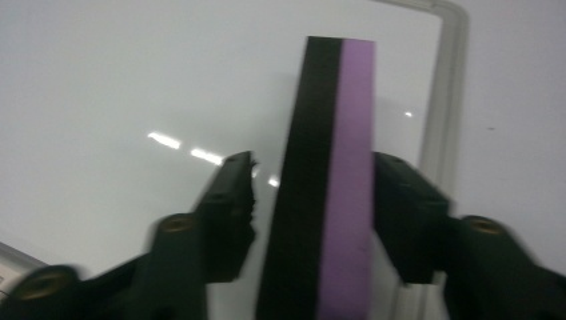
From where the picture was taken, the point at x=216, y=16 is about 7.9 inches away.
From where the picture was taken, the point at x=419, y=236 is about 2.7 inches away.
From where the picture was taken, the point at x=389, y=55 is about 7.3 inches away.
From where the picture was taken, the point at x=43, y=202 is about 5.4 inches away.
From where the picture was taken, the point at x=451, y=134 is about 6.3 inches away.
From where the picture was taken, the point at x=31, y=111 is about 6.4 inches away.
